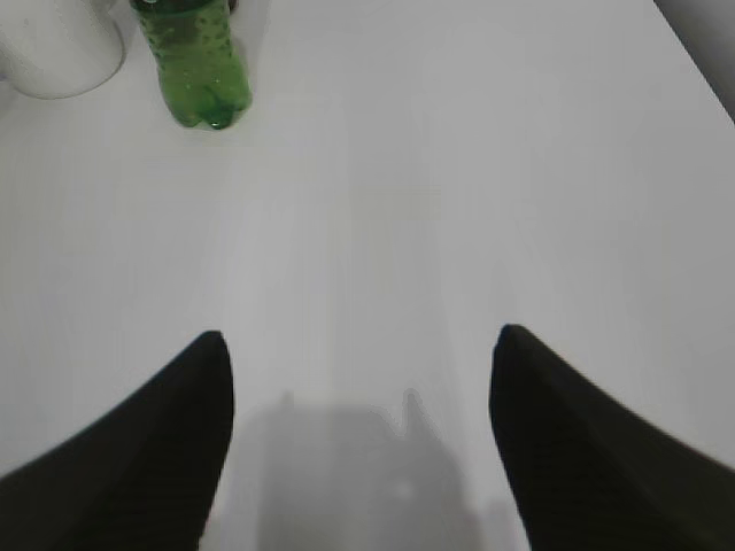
How far into the scene is pixel <716, 398>, counting from the camera? I need it in mm. Just the number.
290
Depth reading at pixel <440, 308>? I need it in mm. Just the number.
318
pixel <281, 132> vs pixel <168, 449>, which is further away
pixel <281, 132>
Along the optical axis, what's the offset from pixel <110, 478> to pixel <498, 406>? I need it in mm. Just the number.
45
